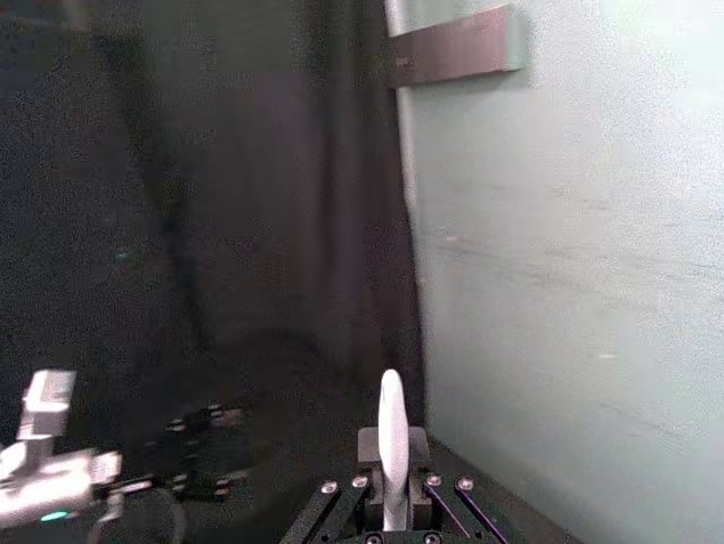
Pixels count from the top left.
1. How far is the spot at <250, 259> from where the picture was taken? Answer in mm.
930 mm.
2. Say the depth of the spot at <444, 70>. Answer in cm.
It's 75.5 cm away.
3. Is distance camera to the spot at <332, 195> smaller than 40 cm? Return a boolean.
false
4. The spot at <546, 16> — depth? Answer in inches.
Its depth is about 24.9 in.
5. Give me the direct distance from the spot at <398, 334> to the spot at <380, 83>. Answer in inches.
roughly 21.2 in
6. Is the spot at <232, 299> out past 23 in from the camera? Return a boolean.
true
